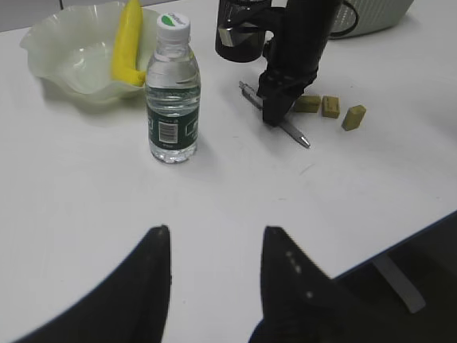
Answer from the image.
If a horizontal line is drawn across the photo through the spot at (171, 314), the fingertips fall above it.
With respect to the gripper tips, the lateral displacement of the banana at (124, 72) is 11.4 cm to the left.
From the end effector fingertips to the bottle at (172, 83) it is 28.5 cm.
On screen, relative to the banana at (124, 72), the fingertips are lower.
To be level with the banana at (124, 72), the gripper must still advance 41.8 cm.
